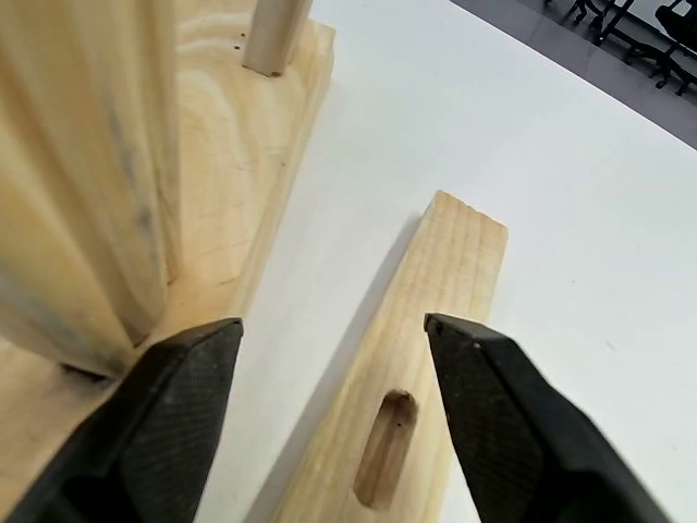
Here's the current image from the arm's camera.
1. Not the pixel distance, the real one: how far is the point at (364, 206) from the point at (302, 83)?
~78 mm.
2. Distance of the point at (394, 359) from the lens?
~111 mm.
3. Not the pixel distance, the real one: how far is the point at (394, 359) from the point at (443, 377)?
~24 mm.
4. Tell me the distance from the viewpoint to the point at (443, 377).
~89 mm.
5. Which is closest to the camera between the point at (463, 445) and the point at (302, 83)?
The point at (463, 445).
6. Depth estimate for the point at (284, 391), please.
~113 mm.
